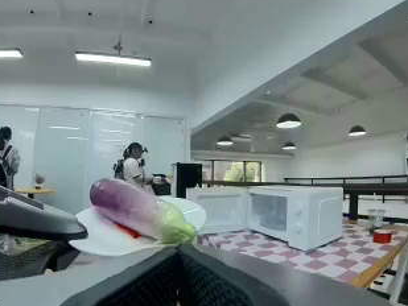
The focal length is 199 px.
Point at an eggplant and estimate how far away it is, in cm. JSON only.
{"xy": [128, 205], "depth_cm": 18.7}
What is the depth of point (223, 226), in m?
1.035
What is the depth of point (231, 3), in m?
2.755
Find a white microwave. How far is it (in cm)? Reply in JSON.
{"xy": [297, 214], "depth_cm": 73.7}
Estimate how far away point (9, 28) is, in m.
2.721
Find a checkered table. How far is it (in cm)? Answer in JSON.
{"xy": [328, 259], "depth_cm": 57.4}
